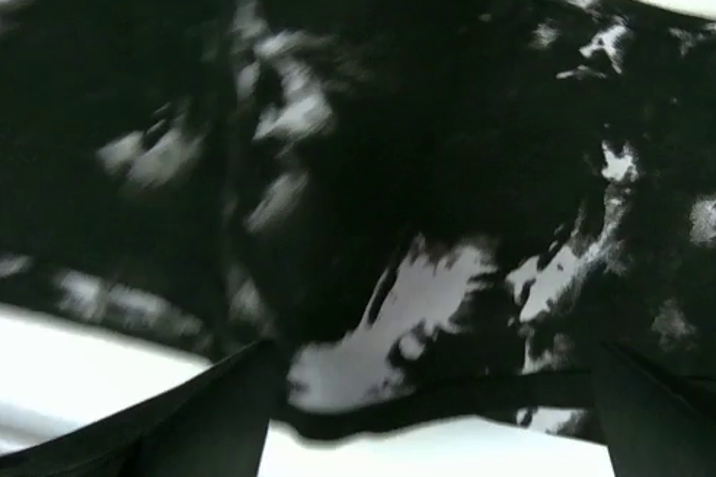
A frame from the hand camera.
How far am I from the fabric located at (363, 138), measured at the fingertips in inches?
Roughly 3.5 inches.

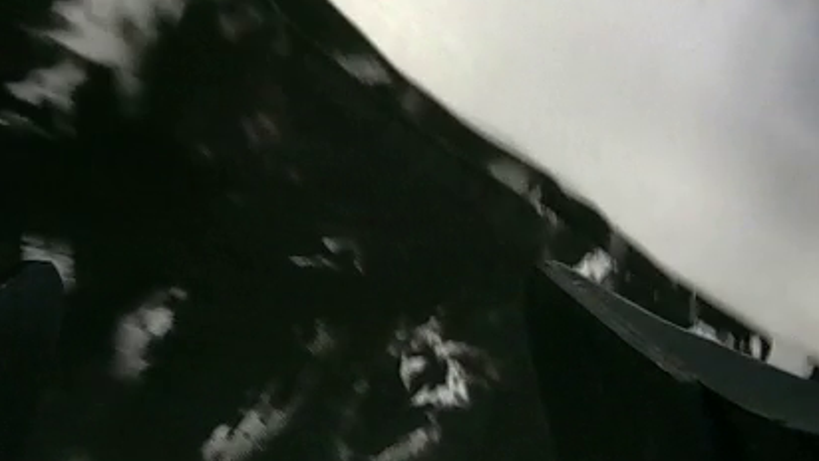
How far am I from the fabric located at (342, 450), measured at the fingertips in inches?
Roughly 5.6 inches.

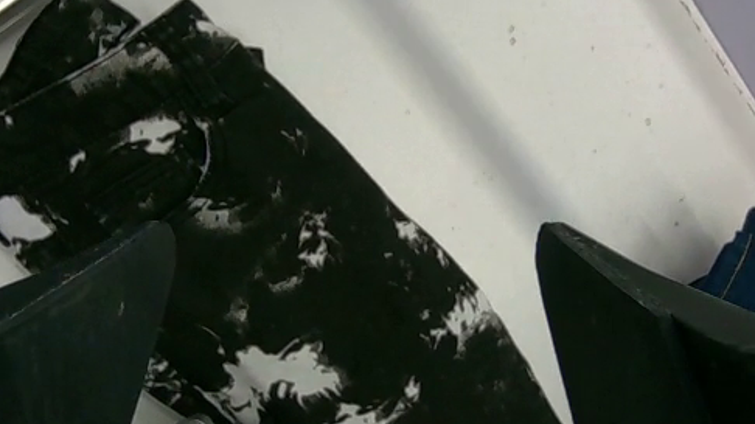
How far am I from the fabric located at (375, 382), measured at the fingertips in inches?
Roughly 11.1 inches.

